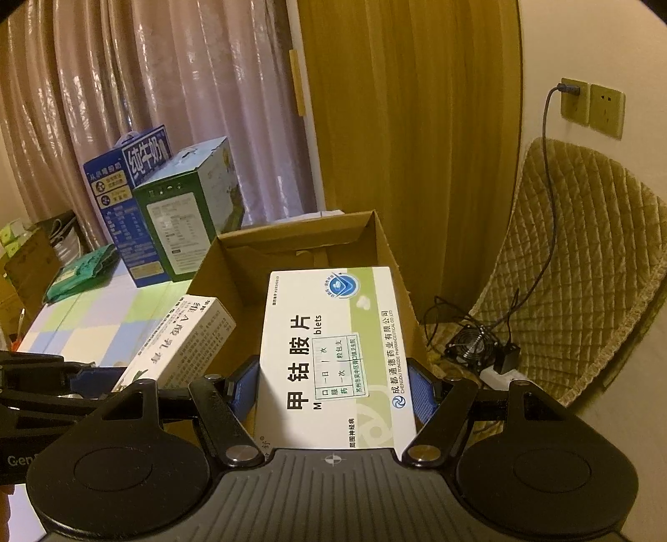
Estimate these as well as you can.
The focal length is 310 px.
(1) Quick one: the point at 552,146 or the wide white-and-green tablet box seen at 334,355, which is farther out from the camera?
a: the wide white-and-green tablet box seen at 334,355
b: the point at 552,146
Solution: b
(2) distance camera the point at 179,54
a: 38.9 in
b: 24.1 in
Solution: a
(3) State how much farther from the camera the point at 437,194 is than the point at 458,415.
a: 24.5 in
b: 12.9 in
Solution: a
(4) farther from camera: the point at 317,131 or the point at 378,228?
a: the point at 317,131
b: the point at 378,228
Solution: a
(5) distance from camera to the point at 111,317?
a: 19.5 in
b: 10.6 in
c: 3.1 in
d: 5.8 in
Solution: a
